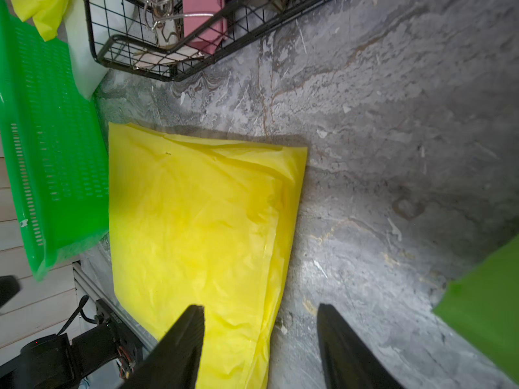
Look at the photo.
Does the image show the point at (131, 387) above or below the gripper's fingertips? Below
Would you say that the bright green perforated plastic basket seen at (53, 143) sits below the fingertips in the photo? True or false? False
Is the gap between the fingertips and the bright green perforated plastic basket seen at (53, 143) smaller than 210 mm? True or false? False
